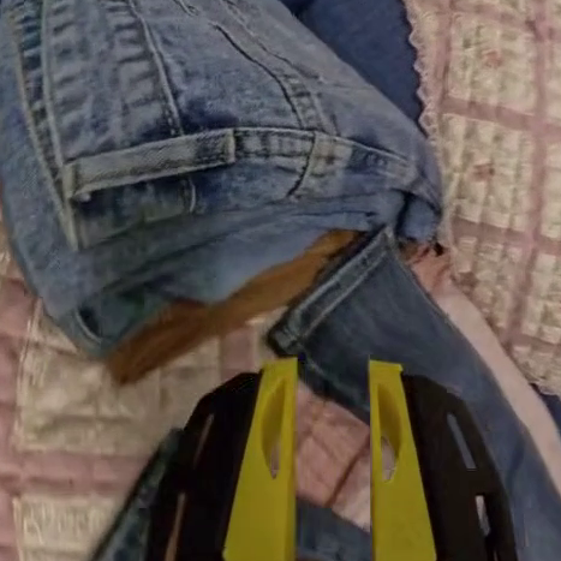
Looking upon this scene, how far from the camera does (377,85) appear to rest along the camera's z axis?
473mm

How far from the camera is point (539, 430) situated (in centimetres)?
46.4

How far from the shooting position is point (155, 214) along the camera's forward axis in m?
0.164

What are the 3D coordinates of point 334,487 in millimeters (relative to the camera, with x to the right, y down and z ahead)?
(41, 169, 240)

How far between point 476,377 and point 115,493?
448mm

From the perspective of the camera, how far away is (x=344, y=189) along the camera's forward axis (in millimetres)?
242

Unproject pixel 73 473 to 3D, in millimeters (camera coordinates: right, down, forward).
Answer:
(-134, 108, 167)

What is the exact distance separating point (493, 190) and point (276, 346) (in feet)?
1.310

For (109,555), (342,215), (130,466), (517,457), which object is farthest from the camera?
(517,457)

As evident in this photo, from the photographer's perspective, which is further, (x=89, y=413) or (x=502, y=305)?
(x=502, y=305)

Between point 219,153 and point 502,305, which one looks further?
point 502,305

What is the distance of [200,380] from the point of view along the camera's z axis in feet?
0.812

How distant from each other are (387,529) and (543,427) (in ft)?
2.196

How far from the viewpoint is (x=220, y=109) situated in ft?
0.548

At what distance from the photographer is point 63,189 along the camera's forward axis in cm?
14.3

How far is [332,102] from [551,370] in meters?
0.569

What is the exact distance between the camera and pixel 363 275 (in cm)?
35.4

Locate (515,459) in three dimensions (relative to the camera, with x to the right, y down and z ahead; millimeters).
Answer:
(372, 269, 394)

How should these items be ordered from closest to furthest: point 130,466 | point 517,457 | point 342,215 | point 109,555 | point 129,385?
point 109,555 → point 130,466 → point 129,385 → point 342,215 → point 517,457

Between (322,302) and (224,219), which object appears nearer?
(224,219)

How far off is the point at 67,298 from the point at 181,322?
0.340 feet

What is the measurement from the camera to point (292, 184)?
0.661 ft

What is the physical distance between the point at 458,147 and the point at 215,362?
44.5cm
